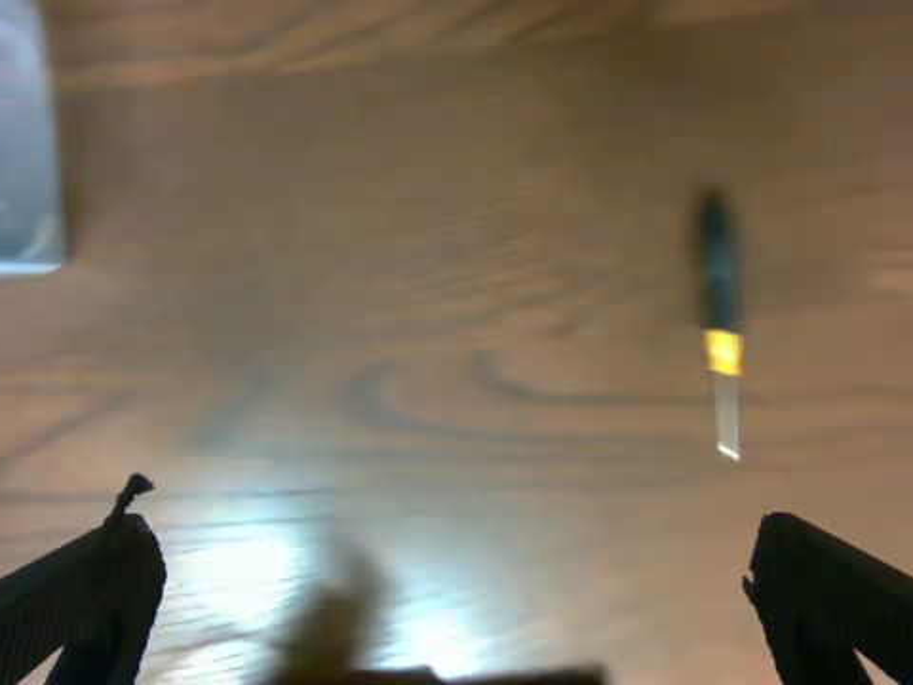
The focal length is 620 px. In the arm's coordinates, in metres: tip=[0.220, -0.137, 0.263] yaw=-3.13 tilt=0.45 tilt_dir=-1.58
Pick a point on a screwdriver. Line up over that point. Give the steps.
Screwdriver: at (716, 236)
Spot straight below the gripper: (448, 406)
Offset right in the image ≈ 0.154 m
Offset up in the image ≈ 0.100 m
Image right, in the arm's axes = (cos(yaw), sin(yaw)) = (cos(-3.13), sin(-3.13)) = (-1.000, -0.012)
Image up, in the arm's axes = (-sin(yaw), cos(yaw)) = (0.012, -1.000)
Move = offset right × image right + offset up × image up = 0.154 × (-1.000, -0.012) + 0.100 × (0.012, -1.000) = (-0.153, -0.102) m
Target = tip + move = (0.220, -0.137) + (-0.153, -0.102) = (0.067, -0.239) m
Length of the move = √((-0.153)² + (-0.102)²) = 0.184 m
Lined up to begin with (within 0.02 m)? 0.184 ≥ 0.02, so no
